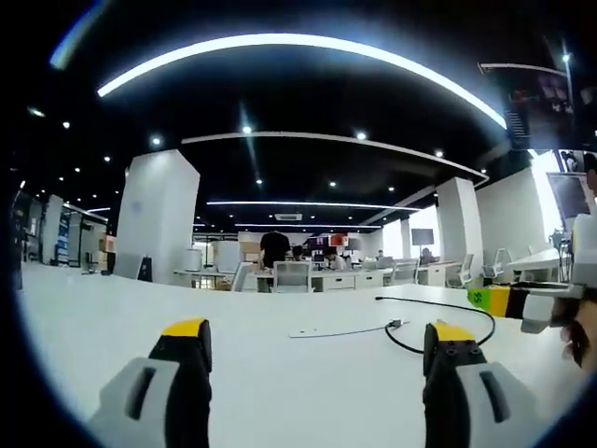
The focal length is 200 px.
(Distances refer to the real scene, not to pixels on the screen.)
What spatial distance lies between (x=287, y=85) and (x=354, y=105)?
0.979m

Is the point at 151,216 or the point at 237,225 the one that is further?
the point at 237,225

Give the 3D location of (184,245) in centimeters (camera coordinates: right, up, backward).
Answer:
(-206.0, -25.9, -262.5)

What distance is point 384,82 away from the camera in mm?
1866

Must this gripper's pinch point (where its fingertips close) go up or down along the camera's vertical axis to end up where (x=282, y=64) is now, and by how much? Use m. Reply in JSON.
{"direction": "up", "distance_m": 1.925}

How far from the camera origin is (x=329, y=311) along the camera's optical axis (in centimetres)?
59.8

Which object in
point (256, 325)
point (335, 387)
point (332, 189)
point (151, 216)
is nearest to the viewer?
point (335, 387)

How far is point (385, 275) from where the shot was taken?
8.611 feet

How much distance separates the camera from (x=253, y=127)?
273.7 cm

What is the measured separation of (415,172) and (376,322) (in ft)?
14.805

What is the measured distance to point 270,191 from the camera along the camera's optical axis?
515.6 cm

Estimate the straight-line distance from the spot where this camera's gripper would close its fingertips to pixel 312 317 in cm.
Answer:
45.4

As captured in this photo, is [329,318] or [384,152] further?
[384,152]

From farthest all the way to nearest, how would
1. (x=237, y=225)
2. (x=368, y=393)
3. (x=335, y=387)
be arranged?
(x=237, y=225) → (x=335, y=387) → (x=368, y=393)

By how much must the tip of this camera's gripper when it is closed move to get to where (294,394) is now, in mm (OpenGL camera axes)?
(-21, -149, -50)

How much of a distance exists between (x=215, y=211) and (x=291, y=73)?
5076 mm

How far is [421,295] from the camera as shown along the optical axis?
712 millimetres

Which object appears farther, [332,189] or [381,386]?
[332,189]

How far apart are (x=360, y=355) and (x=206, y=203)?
5985 millimetres

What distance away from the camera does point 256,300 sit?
769 mm

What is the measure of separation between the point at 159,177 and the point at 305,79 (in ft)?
7.770

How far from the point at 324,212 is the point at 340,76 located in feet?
14.123

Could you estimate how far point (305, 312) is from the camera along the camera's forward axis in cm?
59.4

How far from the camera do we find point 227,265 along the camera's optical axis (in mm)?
2175

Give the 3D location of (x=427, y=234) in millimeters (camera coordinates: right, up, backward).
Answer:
(2541, -136, -3884)

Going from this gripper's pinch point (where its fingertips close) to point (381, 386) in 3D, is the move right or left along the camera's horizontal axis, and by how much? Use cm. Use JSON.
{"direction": "right", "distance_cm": 8.7}

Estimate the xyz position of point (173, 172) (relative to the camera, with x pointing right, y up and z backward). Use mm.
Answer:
(-2027, 811, -2209)
